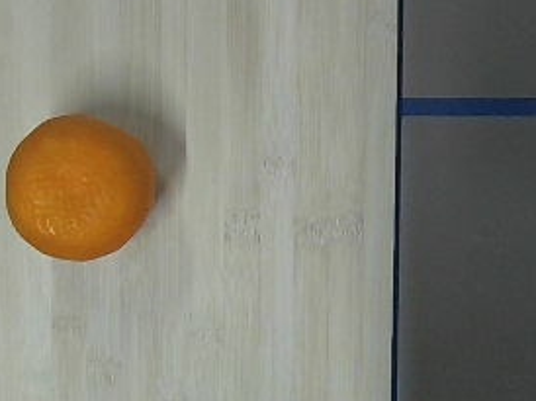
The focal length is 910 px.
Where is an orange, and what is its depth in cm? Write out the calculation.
Location: (79, 184)
Endpoints: (6, 187), (157, 187)
Apparent size = 157 - 6 = 151 px
Physical size: about 7.1 cm
Distance = focal length * physical size / apparent size = 910 * 7.1 / 151 = 42.8 cm
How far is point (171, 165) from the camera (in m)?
0.49
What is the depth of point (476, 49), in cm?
50.1
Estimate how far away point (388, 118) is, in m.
0.49
